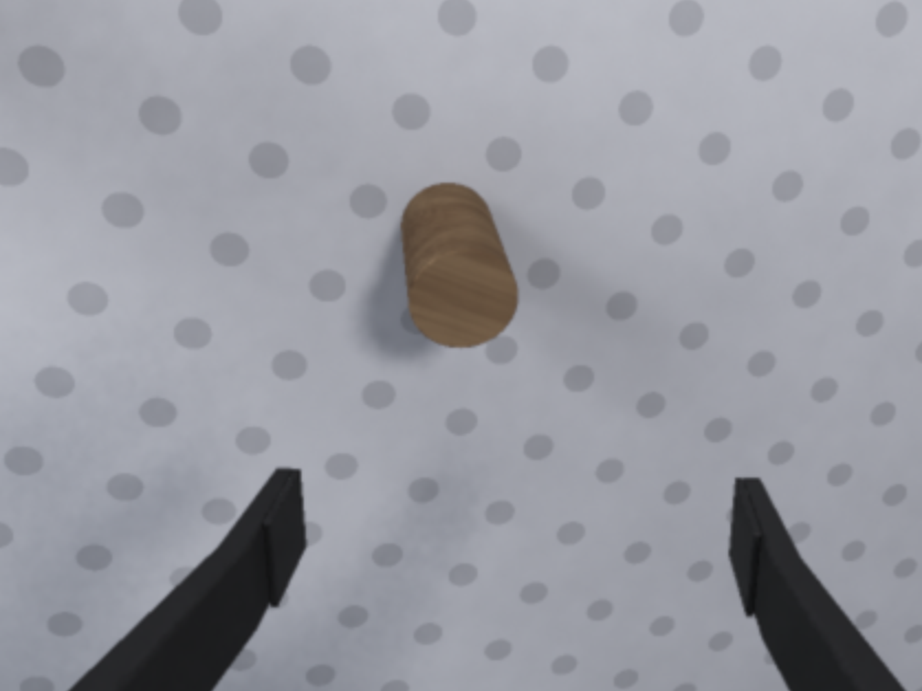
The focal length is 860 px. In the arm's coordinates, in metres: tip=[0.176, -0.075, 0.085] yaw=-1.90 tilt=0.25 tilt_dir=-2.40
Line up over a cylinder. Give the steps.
Cylinder: pixel (456, 267)
Spot straight below the gripper: (465, 293)
Gap right in the image ~ -0.002 m
Gap up in the image ~ 0.010 m
Image right, in the arm's axes = (cos(yaw), sin(yaw)) = (cos(-1.90), sin(-1.90)) = (-0.323, -0.946)
Image up, in the arm's axes = (-sin(yaw), cos(yaw)) = (0.946, -0.323)
Move = gap right * image right + gap up * image up = -0.002 * (-0.323, -0.946) + 0.010 * (0.946, -0.323) = (0.010, -0.001) m
Target = tip + move = (0.176, -0.075) + (0.010, -0.001) = (0.186, -0.076) m
Length of the move = sqrt(0.010**2 + (-0.001)**2) = 0.010 m
Lined up already (within 0.02 m)? 0.010 < 0.02, so yes
